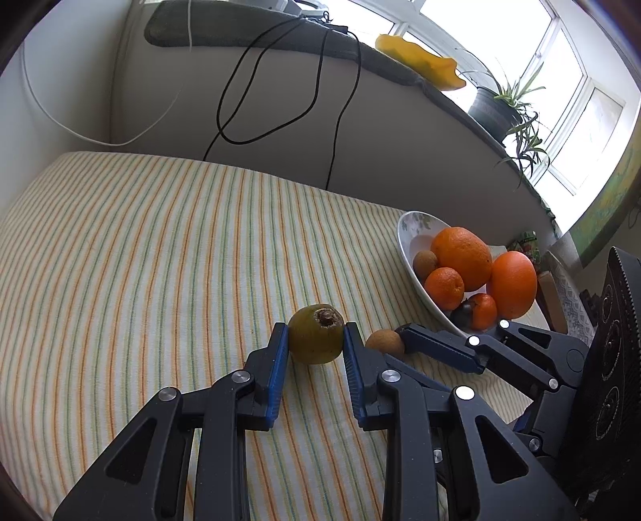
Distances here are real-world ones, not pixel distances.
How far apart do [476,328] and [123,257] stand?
0.989 ft

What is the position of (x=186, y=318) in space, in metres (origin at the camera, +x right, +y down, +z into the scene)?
(-0.073, 0.029, 0.124)

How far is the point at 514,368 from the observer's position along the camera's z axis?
9.7 centimetres

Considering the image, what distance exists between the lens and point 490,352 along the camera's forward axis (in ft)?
0.367

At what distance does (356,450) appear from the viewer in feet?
0.357

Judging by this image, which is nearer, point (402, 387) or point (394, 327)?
point (402, 387)

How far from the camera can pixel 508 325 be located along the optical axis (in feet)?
0.391

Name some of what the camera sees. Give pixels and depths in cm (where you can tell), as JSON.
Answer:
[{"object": "greenish-brown round fruit", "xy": [317, 339], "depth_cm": 11.2}, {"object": "striped tablecloth", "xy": [160, 257], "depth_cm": 14.0}, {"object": "potted plant", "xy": [501, 108]}]

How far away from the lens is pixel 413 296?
21.8cm

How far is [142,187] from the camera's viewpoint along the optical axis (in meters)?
0.166

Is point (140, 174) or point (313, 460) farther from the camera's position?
point (140, 174)

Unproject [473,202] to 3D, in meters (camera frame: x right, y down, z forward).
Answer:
(0.410, -0.167, 0.531)

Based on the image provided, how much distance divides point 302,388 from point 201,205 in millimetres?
157

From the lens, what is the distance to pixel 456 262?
0.681 ft

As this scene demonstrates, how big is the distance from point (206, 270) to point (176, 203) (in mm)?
71

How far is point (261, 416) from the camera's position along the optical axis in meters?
0.065

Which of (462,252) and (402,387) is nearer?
(402,387)

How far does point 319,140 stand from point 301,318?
1.093 feet
